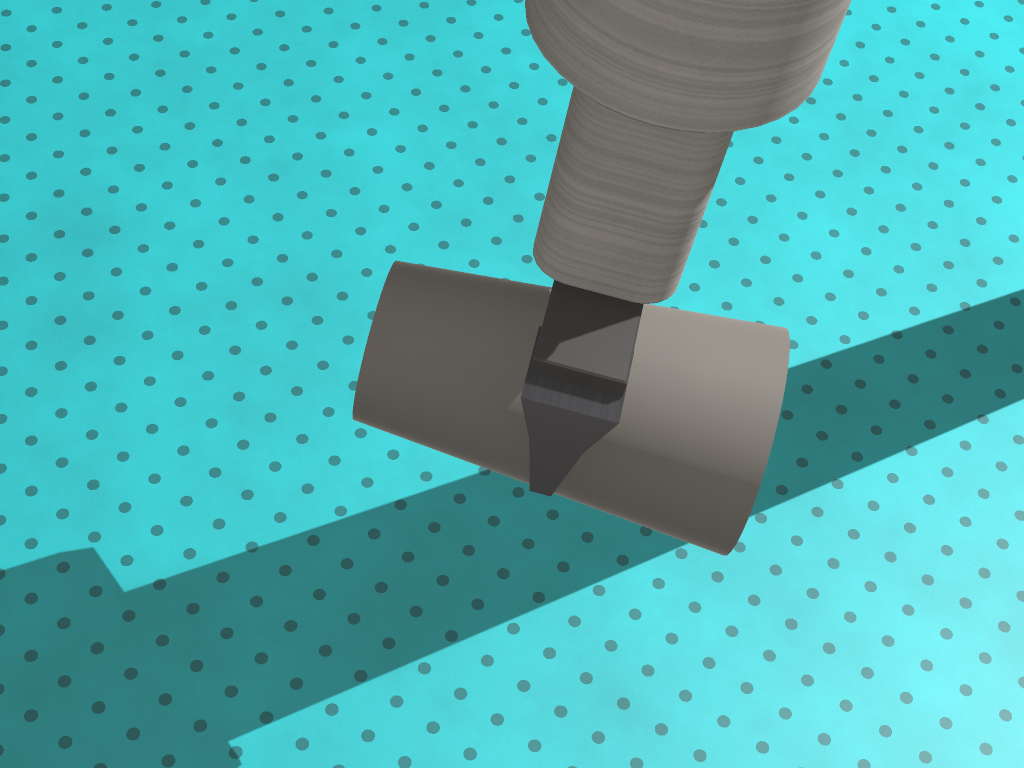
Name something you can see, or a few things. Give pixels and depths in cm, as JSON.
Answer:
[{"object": "cup", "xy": [666, 431], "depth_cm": 43.5}]

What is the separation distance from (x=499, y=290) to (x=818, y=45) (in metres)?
0.138

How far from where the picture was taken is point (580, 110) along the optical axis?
1.172 ft

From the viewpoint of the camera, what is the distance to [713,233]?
0.910 metres

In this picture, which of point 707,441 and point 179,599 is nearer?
point 707,441

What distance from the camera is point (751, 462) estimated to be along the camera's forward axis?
43.3 cm

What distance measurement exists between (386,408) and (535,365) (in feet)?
0.251

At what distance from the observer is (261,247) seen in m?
0.882

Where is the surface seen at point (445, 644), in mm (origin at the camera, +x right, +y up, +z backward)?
(-30, -119, -756)

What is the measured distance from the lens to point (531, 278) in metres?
0.883

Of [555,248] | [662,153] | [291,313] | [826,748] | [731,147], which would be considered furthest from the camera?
[731,147]

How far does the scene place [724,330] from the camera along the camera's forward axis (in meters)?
0.449

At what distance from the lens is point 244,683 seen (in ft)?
2.420

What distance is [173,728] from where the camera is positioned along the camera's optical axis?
72.3 cm

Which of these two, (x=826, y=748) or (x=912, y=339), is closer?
(x=826, y=748)

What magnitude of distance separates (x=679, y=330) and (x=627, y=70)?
124 mm

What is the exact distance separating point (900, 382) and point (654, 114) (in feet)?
1.806

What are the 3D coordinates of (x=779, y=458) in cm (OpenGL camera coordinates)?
(13.4, -3.7, -82.7)
